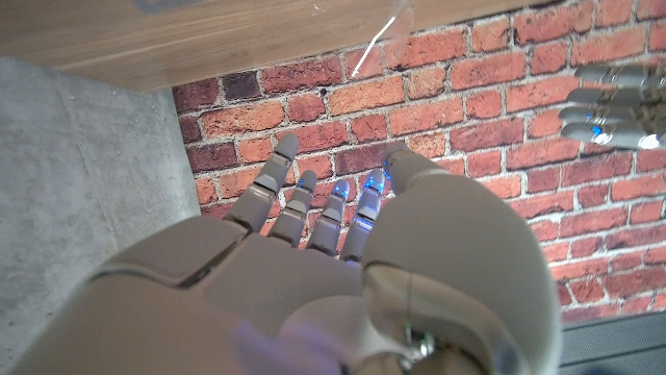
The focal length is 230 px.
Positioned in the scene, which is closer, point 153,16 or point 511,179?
point 153,16

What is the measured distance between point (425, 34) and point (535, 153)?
393 mm

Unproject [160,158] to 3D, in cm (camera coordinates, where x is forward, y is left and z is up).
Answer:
(57.9, 44.2, 8.5)

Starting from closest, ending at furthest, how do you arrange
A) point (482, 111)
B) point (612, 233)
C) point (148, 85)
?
point (148, 85), point (482, 111), point (612, 233)

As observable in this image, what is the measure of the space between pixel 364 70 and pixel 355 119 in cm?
10.4

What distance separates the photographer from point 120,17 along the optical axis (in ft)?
0.95

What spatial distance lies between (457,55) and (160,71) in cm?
63.3

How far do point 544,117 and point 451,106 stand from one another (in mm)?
239

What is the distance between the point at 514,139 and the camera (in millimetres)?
580

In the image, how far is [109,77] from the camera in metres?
0.43

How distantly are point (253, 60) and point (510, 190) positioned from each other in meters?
0.69

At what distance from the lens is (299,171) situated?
1.928ft

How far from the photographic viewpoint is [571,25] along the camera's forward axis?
1.745 ft

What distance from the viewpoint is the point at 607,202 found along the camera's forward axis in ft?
2.05

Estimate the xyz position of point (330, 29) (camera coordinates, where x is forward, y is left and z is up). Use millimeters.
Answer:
(433, 13, 286)

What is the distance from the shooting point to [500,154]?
0.59 meters

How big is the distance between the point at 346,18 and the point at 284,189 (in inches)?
14.36

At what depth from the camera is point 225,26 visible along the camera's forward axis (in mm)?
355

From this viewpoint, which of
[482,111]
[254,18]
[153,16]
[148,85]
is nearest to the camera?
[153,16]

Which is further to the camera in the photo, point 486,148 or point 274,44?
point 486,148

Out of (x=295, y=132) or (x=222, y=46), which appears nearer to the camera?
(x=222, y=46)

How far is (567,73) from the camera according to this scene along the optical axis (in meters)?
0.55

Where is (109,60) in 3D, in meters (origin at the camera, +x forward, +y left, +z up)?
(0.377, 0.371, 0.203)
